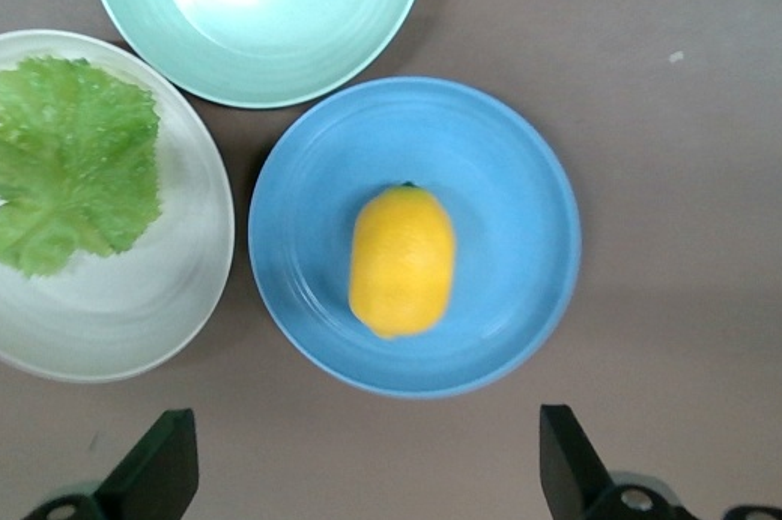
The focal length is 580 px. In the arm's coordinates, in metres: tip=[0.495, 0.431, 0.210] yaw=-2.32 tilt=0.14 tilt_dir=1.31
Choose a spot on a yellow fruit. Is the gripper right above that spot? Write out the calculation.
Yellow fruit: pixel (405, 241)
Spot straight below the gripper: (418, 268)
Offset right in the picture ≈ -0.007 m
Offset up in the picture ≈ 0.014 m
Picture right, in the arm's axes = (cos(yaw), sin(yaw)) = (cos(-2.32), sin(-2.32)) = (-0.681, -0.732)
Picture up, in the arm's axes = (-sin(yaw), cos(yaw)) = (0.732, -0.681)
Move = offset right × picture right + offset up × picture up = -0.007 × (-0.681, -0.732) + 0.014 × (0.732, -0.681) = (0.015, -0.004) m
New position = tip + move = (0.495, 0.431) + (0.015, -0.004) = (0.510, 0.427) m
Length of the move = √(0.015² + (-0.004)²) = 0.016 m
Lined up (within 0.02 m)? 0.016 < 0.02, so yes
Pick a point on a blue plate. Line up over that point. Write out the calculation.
Blue plate: pixel (441, 136)
Spot straight below the gripper: (418, 268)
Offset right in the picture ≈ 0.009 m
Offset up in the picture ≈ 0.066 m
Picture right, in the arm's axes = (cos(yaw), sin(yaw)) = (cos(-2.32), sin(-2.32)) = (-0.681, -0.732)
Picture up, in the arm's axes = (-sin(yaw), cos(yaw)) = (0.732, -0.681)
Move = offset right × picture right + offset up × picture up = 0.009 × (-0.681, -0.732) + 0.066 × (0.732, -0.681) = (0.042, -0.052) m
New position = tip + move = (0.495, 0.431) + (0.042, -0.052) = (0.537, 0.379) m
Length of the move = √(0.042² + (-0.052)²) = 0.067 m
Lined up before moving (within 0.02 m)? 0.067 ≥ 0.02, so no
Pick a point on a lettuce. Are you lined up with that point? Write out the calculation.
Lettuce: pixel (66, 154)
Spot straight below the gripper: (418, 268)
Offset right in the picture ≈ -0.209 m
Offset up in the picture ≈ 0.059 m
Picture right, in the arm's axes = (cos(yaw), sin(yaw)) = (cos(-2.32), sin(-2.32)) = (-0.681, -0.732)
Picture up, in the arm's axes = (-sin(yaw), cos(yaw)) = (0.732, -0.681)
Move = offset right × picture right + offset up × picture up = -0.209 × (-0.681, -0.732) + 0.059 × (0.732, -0.681) = (0.186, 0.113) m
New position = tip + move = (0.495, 0.431) + (0.186, 0.113) = (0.681, 0.544) m
Length of the move = √(0.186² + 0.113²) = 0.218 m
Lined up (within 0.02 m)? 0.218 ≥ 0.02, so no
